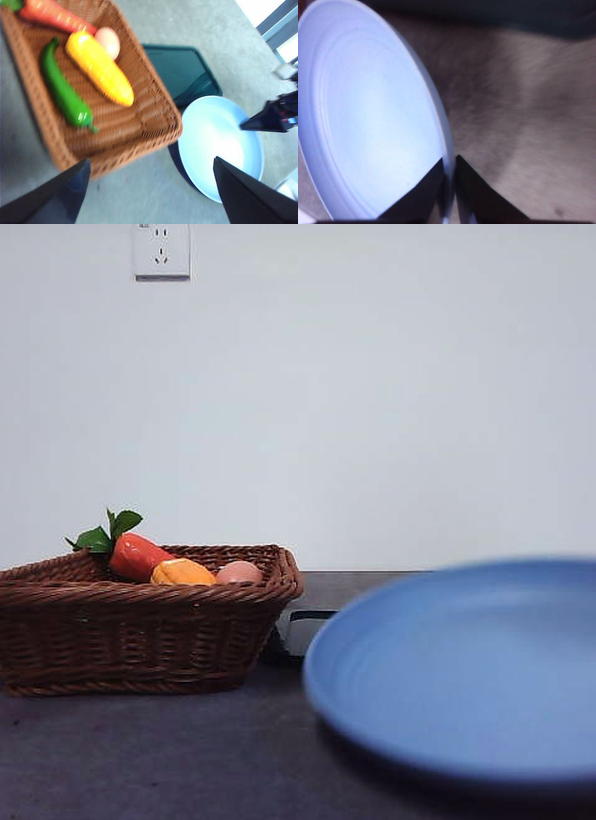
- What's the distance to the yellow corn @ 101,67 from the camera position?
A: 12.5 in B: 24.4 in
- A
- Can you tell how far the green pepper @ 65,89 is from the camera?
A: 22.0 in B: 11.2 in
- B
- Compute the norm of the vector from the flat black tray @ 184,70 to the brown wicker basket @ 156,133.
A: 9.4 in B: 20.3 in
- A
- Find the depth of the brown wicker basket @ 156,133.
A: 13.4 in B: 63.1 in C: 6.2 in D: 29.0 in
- A
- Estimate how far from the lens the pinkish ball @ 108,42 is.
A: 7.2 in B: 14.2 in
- B
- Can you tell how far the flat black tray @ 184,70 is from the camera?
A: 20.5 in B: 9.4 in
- A
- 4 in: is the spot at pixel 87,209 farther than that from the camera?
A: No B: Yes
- B
